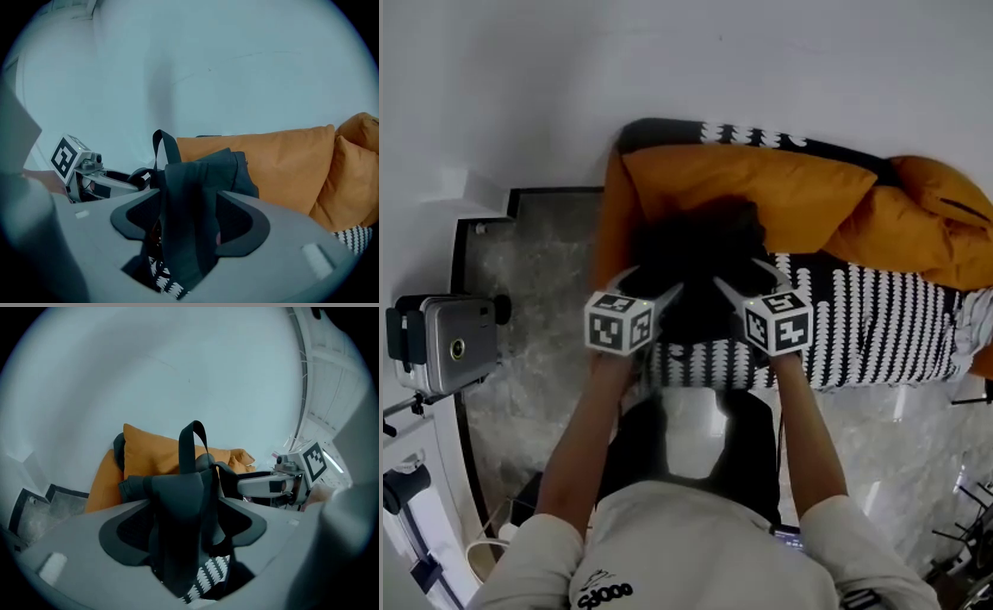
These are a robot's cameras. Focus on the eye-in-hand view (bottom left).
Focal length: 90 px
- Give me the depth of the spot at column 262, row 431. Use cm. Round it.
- 79 cm
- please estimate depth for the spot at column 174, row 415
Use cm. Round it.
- 37 cm
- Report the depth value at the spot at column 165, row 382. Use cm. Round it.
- 28 cm
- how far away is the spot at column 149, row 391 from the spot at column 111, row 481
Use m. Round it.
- 0.34 m
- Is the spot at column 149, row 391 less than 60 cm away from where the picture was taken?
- yep
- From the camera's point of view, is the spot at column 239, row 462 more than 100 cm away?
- nope
